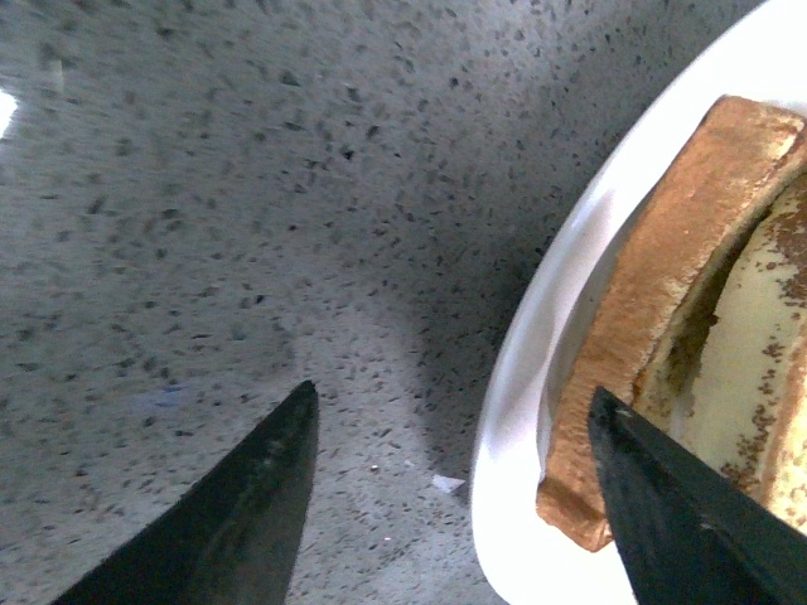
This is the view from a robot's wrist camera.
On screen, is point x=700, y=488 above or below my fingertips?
below
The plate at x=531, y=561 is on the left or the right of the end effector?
right
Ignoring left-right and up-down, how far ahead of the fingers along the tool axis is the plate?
0.005 metres
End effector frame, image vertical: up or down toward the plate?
down
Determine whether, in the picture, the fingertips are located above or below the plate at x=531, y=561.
above
